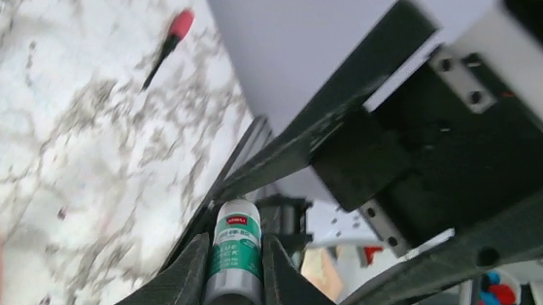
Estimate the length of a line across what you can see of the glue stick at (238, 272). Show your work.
Physical size: about 1.4 cm
Edges: (209, 272), (261, 272)
Apparent size = 261 - 209 = 52 px
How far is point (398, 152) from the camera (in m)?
0.192
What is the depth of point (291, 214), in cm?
51.3
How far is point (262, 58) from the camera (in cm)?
72.1
